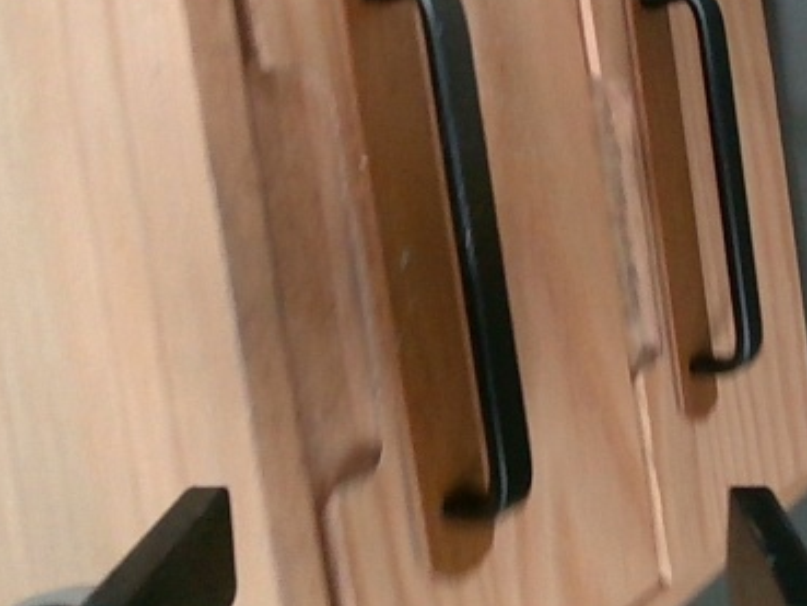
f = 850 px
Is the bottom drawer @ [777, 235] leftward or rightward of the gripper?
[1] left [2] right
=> [2] right
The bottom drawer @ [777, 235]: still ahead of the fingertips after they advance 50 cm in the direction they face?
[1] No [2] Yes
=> [1] No
